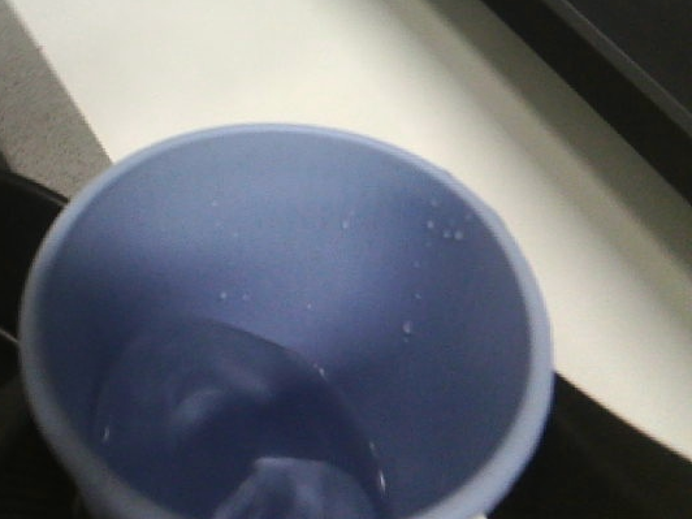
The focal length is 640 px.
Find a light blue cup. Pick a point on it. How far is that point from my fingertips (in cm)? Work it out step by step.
Where the fingertips would meet: at (284, 376), depth ≈ 11.7 cm
Light blue cup: at (323, 242), depth ≈ 12.3 cm
Forward = object depth − fingertip depth = 12.3 − 11.7 = 0.6 cm
Right of the fingertips ≈ 0.7 cm
Down from the fingertips ≈ -2.4 cm
Straight-line distance = √(forward² + right² + down²) = √(0.6² + 0.7² + (-2.4)²) = 2.6 cm
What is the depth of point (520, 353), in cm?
8.9
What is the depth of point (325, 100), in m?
0.425
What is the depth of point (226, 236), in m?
0.121
